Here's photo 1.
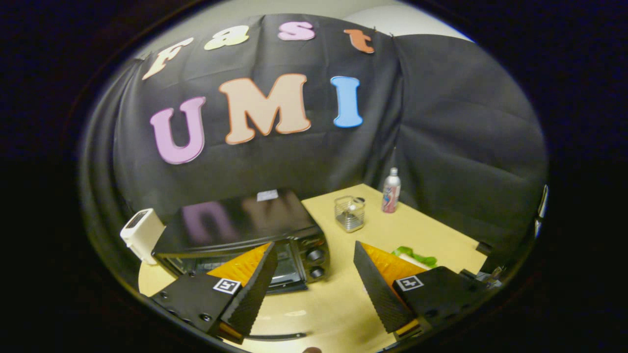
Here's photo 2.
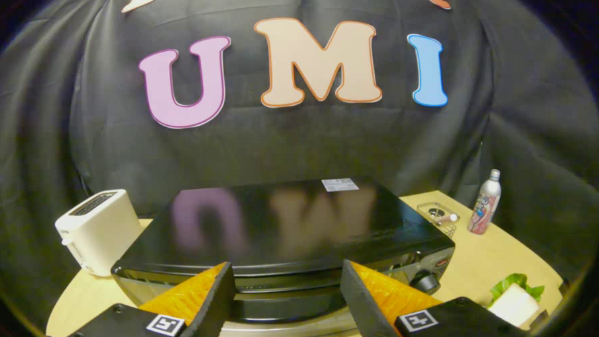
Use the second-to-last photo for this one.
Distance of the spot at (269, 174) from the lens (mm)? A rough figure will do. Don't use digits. Six hundred eighty millimetres.
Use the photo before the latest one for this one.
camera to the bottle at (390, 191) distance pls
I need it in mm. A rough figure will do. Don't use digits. Five hundred eighteen millimetres.
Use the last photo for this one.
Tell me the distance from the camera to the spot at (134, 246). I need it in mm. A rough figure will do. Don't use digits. One hundred fifty-nine millimetres.
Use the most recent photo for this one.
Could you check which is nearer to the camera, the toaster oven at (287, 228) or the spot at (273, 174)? The toaster oven at (287, 228).
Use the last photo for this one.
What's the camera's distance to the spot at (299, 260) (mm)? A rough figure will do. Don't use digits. One hundred fifty-six millimetres.
